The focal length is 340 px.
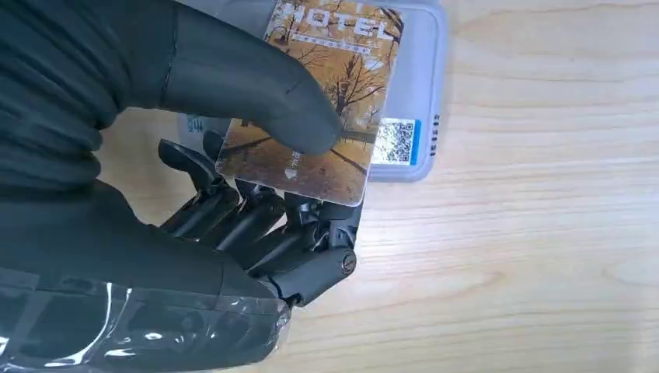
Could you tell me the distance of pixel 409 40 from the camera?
161mm

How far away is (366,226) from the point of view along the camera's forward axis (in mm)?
202

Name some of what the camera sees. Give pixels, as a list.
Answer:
- grey sensor (427, 85)
- hotel card (329, 91)

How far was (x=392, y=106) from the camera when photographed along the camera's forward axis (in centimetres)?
16.4
